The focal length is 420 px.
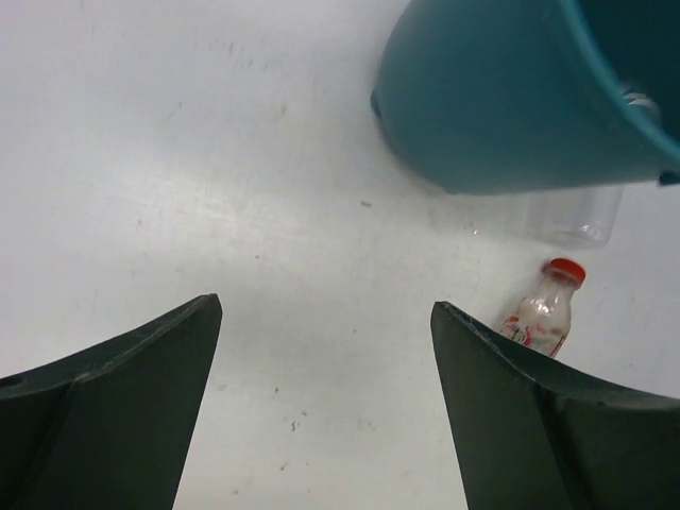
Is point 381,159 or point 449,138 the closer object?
point 449,138

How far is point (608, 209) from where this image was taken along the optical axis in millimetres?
434

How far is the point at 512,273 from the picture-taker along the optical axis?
0.481 metres

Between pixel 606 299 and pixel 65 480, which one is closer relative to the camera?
pixel 65 480

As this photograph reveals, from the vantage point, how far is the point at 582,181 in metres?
0.264

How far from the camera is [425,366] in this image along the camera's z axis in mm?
457

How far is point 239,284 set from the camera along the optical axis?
1.325 feet

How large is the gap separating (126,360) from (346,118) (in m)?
0.379

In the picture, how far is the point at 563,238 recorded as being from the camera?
1.551 feet

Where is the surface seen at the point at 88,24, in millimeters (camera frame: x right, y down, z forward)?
(-219, -206, 362)

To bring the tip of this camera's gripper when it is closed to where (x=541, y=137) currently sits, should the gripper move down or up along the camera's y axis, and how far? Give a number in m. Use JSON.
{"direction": "up", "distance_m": 0.087}

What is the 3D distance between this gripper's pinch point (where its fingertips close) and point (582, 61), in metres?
0.151

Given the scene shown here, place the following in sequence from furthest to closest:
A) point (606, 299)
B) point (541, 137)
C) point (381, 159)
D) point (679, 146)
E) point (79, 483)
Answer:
point (606, 299), point (381, 159), point (541, 137), point (679, 146), point (79, 483)

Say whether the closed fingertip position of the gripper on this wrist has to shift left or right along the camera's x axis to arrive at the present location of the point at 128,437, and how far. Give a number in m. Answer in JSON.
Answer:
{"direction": "left", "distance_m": 0.040}

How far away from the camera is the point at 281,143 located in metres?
0.409

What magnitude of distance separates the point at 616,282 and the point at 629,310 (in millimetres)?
43

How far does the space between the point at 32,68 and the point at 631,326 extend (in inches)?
27.80

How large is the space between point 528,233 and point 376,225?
188 mm

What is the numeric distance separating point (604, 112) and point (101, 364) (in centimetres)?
21.5

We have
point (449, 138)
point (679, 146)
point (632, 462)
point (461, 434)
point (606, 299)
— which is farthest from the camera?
point (606, 299)

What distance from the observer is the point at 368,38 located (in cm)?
42.7

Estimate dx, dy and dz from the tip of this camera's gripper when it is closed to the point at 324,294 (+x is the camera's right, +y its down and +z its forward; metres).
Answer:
(-0.008, 0.018, 0.276)

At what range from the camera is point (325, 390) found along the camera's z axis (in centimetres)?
42.9

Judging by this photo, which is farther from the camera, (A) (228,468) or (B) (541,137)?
(A) (228,468)

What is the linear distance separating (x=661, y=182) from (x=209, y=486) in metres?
0.437

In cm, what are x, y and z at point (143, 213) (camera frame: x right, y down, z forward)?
(-17.7, -4.3, 38.0)

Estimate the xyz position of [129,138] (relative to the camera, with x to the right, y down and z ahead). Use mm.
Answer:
(-188, -109, 374)
